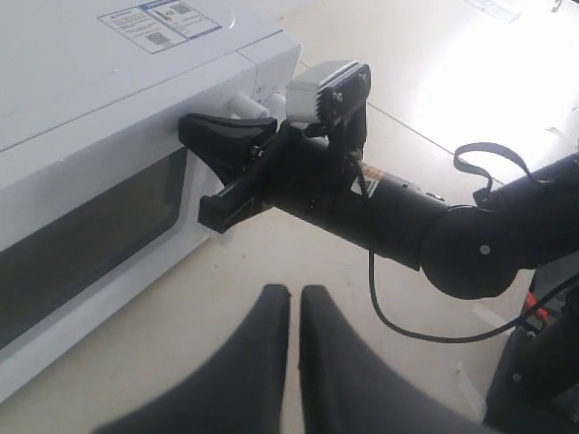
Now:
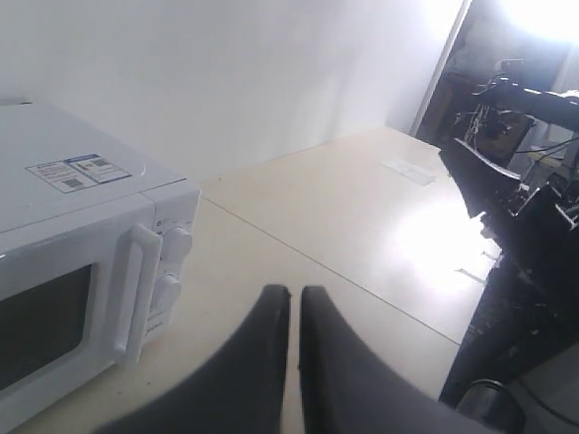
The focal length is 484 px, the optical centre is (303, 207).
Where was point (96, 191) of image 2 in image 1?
[186, 50]
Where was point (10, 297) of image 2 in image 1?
[114, 188]
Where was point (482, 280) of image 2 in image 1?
[575, 141]
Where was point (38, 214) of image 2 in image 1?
[129, 84]
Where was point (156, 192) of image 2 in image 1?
[254, 51]
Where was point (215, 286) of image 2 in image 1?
hidden
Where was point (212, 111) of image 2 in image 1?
out of view
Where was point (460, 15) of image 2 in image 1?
out of view
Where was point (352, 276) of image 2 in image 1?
[436, 138]
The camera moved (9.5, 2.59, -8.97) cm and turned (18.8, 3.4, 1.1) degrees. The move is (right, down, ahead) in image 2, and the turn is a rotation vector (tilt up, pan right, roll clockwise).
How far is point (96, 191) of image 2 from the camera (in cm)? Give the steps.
Match in image 1: (186, 50)
Lens distortion: small
Without the rotation = (186, 50) rotated by (-18.8, -3.4, -1.1) degrees = (160, 215)
Parallax in x = 160 − 96 = 64 px
Pixels from centre = 160 − 303 = -143 px
Depth = (focal length × move right − pixels from centre × move ahead) / parallax = (484 × 9.5 − (-143) × (-8.97)) / 64 = (4598 − 1282.71) / 64 = 3315.29 / 64 = 51.8 cm
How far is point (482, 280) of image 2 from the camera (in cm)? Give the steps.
Match in image 1: (575, 141)
Lens distortion: small
Without the rotation = (575, 141) rotated by (-18.8, -3.4, -1.1) degrees = (540, 296)
Parallax in x = 540 − 482 = 58 px
Pixels from centre = 540 − 303 = 237 px
Depth = (focal length × move right − pixels from centre × move ahead) / parallax = (484 × 9.5 − 237 × (-8.97)) / 58 = (4598 − (-2125.89)) / 58 = 6723.89 / 58 = 115.9 cm
